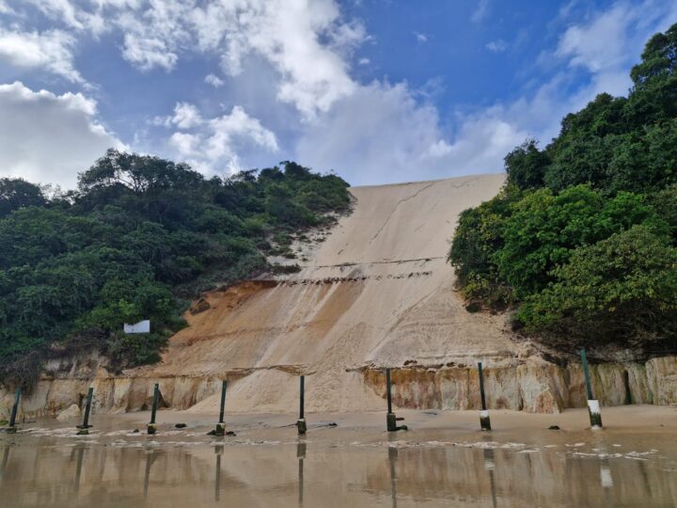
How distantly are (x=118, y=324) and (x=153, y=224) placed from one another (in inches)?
409

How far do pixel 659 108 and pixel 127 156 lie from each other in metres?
40.1

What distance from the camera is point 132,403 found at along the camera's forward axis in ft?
83.7

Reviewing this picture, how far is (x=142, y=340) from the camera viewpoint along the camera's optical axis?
92.3ft

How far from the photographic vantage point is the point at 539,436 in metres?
12.5

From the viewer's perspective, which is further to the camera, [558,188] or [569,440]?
[558,188]

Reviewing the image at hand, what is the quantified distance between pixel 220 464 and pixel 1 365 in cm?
2046

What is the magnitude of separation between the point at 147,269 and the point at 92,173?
14832mm

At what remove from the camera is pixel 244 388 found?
76.9 ft

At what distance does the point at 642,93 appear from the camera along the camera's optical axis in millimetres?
27938

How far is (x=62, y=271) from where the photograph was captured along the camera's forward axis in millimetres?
28359

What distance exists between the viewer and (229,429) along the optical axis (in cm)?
1769

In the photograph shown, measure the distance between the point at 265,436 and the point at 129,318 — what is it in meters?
16.7

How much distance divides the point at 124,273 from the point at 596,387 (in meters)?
27.7

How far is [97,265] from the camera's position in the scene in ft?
100

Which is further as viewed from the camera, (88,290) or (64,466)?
(88,290)

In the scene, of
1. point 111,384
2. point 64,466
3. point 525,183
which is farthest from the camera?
point 525,183

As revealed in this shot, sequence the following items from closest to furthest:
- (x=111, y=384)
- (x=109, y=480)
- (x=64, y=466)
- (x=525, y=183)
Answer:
(x=109, y=480) → (x=64, y=466) → (x=111, y=384) → (x=525, y=183)

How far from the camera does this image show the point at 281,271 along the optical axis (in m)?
37.7

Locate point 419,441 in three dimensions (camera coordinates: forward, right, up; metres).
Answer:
(13.10, 2.28, -5.25)

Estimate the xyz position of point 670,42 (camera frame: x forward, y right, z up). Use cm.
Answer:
(3180, 2260, 1435)

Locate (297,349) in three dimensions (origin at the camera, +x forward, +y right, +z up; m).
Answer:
(26.23, -2.29, -5.35)

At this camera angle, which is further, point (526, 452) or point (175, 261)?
point (175, 261)
